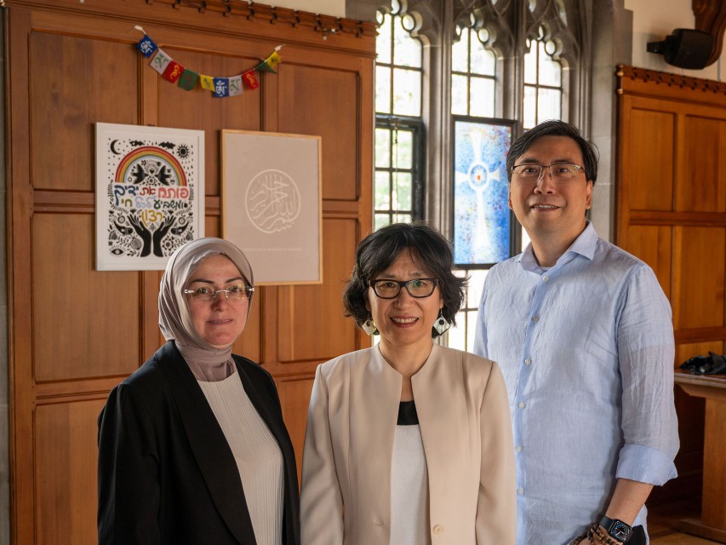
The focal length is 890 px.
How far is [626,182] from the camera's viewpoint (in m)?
5.78

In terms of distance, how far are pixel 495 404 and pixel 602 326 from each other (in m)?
0.34

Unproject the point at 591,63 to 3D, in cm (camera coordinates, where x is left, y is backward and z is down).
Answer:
(-150, -583, -136)

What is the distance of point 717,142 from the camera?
6.31 meters

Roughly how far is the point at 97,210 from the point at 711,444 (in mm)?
3681

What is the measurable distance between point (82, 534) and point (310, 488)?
94.0 inches

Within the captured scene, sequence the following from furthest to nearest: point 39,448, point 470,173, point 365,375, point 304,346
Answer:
point 470,173
point 304,346
point 39,448
point 365,375

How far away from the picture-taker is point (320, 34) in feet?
14.9

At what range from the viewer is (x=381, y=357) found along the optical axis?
6.45 feet

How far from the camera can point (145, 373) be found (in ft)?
6.50

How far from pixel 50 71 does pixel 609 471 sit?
9.33 ft

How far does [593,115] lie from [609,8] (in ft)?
2.23

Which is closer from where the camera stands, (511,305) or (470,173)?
(511,305)

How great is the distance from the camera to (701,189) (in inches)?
245

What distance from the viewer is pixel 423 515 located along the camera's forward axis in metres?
1.85

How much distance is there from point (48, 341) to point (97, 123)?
96 centimetres

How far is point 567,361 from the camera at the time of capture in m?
2.08

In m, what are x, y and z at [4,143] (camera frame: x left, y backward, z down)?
(1.47, -3.67, -0.53)

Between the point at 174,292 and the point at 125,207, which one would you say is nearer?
the point at 174,292

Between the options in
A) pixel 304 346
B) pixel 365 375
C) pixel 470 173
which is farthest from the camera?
pixel 470 173

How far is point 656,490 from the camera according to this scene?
5943mm

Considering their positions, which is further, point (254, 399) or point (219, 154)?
point (219, 154)

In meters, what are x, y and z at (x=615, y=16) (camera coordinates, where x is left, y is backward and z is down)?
(-1.61, -5.69, -1.63)
